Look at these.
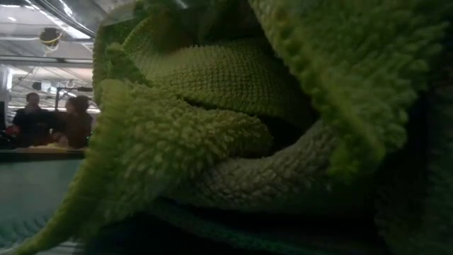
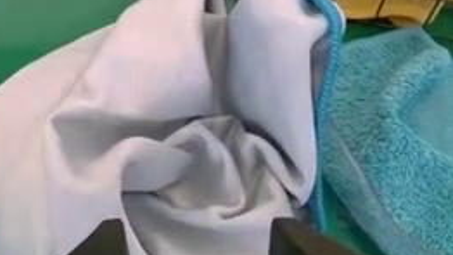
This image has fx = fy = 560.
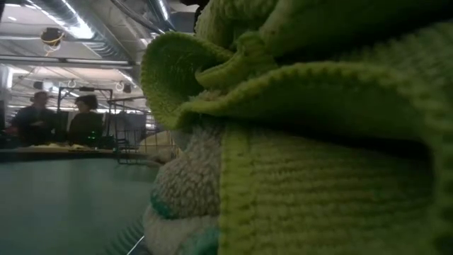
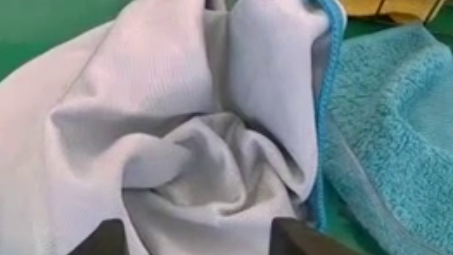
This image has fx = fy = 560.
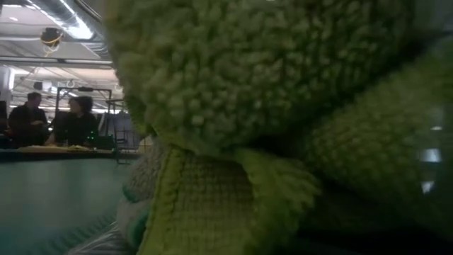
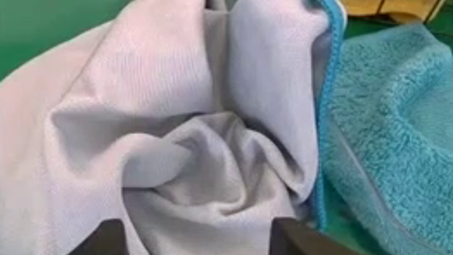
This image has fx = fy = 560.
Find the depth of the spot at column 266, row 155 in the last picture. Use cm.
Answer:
About 24.4 cm.
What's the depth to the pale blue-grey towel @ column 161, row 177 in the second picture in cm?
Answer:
About 23.2 cm.
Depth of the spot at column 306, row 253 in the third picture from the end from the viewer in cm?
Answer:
I'd estimate 8.9 cm.
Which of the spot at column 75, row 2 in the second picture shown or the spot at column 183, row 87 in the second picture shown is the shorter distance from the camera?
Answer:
the spot at column 183, row 87 in the second picture shown
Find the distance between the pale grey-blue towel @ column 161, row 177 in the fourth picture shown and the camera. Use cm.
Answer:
Looks like 23.2 cm.
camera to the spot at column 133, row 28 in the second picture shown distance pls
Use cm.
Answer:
Its depth is about 25.7 cm.
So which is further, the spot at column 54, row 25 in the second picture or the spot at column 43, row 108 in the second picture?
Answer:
The spot at column 54, row 25 in the second picture lies farther out.
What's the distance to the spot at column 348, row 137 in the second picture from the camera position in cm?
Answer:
Close to 30.5 cm.
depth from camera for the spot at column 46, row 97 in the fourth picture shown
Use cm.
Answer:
27.7 cm or so.
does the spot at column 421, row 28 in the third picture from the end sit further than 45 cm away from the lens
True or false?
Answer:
false
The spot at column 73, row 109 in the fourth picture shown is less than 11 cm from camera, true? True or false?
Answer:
false
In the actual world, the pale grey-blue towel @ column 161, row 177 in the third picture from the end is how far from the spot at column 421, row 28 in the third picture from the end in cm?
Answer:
It comes to 20.4 cm.
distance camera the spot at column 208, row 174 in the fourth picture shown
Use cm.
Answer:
About 24.0 cm from the camera.
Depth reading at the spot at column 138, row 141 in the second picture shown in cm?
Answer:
Estimated at 22.7 cm.
